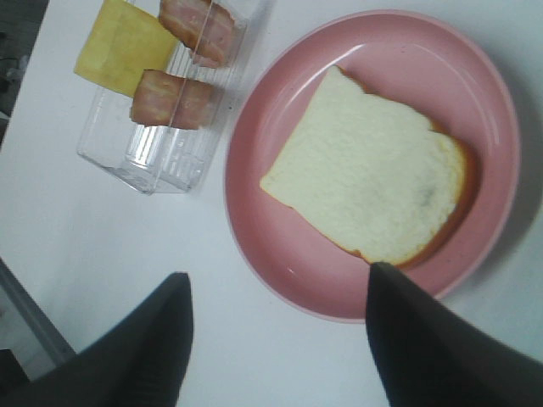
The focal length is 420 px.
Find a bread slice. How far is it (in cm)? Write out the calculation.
Pixel: (365, 167)
Opposite edges: (330, 239), (410, 107)
Apparent size = √((410 − 330)² + (239 − 107)²) = 154 px
Physical size ≈ 9.9 cm
Distance = focal length × physical size ÷ apparent size = 420 × 9.9 ÷ 154 = 27.0 cm
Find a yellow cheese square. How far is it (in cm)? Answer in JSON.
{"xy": [129, 42], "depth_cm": 43.5}
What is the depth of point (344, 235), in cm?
27.8
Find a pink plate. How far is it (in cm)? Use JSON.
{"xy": [410, 57], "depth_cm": 28.5}
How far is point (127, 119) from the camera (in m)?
0.479
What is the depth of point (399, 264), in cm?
25.8
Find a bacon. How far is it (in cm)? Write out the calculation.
Pixel: (159, 88)
Opposite edges: (167, 125), (179, 77)
Apparent size = √((179 − 167)² + (125 − 77)²) = 49 px
Physical size ≈ 4.1 cm
Distance = focal length × physical size ÷ apparent size = 420 × 4.1 ÷ 49 = 35.1 cm
